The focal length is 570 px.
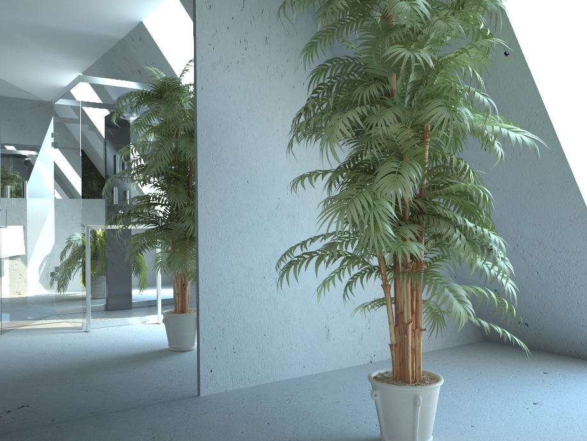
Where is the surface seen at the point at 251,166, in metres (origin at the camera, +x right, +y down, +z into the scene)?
(-0.22, -0.29, 3.02)

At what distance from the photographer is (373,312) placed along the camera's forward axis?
3504 millimetres

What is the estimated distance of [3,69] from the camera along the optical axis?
237cm

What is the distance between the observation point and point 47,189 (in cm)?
246

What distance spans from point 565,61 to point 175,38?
6.18 feet

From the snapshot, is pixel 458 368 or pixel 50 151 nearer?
pixel 50 151

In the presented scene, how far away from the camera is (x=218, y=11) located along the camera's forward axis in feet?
9.60

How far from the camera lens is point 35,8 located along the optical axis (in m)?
2.44

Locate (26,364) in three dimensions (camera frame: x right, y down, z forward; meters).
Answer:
(-1.13, 0.61, 2.40)

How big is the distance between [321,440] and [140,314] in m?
1.03

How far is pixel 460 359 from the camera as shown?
3.56 m

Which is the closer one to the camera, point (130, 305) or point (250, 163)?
point (130, 305)

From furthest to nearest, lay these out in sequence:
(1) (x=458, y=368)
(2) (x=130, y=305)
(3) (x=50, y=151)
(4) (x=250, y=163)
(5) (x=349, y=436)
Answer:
(1) (x=458, y=368) → (4) (x=250, y=163) → (2) (x=130, y=305) → (3) (x=50, y=151) → (5) (x=349, y=436)

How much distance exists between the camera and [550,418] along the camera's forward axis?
2.48m

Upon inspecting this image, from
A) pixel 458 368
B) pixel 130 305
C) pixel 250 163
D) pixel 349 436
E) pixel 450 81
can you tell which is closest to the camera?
pixel 450 81

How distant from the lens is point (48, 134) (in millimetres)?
2464

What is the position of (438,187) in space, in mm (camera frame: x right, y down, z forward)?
(566, -129, 2222)

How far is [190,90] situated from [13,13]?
0.84m

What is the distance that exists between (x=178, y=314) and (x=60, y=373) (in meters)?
0.59

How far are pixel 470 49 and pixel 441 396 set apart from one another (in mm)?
1678

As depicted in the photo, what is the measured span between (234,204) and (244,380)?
3.03 feet

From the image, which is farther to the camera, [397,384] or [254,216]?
[254,216]

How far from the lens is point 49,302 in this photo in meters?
2.46
